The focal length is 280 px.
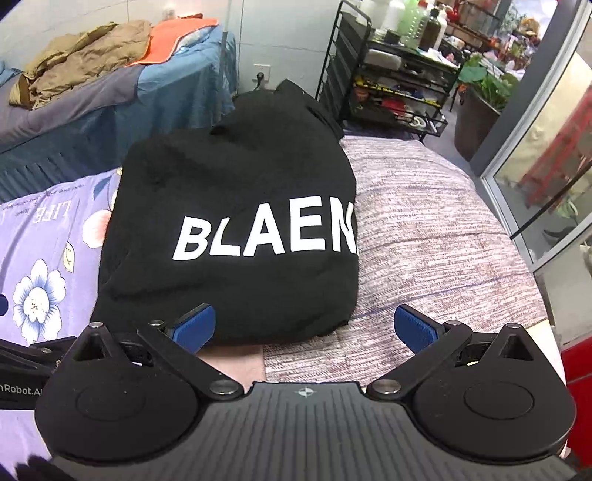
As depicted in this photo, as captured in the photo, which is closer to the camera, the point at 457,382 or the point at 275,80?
the point at 457,382

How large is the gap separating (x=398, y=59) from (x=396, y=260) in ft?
2.135

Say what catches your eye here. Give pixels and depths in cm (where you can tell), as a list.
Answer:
- mauve blanket (426, 229): 33.8 cm
- folded black hoodie (237, 207)

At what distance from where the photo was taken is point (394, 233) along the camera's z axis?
0.335 meters

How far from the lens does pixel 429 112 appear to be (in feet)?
2.588

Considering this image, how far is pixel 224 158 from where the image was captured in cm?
33.5

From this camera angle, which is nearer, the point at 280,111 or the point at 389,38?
the point at 280,111

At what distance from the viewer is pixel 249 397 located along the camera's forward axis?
5.5 centimetres

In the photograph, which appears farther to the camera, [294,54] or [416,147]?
[294,54]

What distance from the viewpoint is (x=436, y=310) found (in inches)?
10.98

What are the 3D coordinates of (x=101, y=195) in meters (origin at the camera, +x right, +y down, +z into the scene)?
(-0.341, -0.090, 0.372)

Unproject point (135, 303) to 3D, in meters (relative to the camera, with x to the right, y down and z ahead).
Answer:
(-0.190, 0.062, 0.269)

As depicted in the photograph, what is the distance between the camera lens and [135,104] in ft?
1.906

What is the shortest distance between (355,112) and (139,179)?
27.08 inches

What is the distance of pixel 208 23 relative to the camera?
2.494 ft

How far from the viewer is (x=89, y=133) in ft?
2.009

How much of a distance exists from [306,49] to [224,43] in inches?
18.66

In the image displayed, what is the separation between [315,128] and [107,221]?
339mm
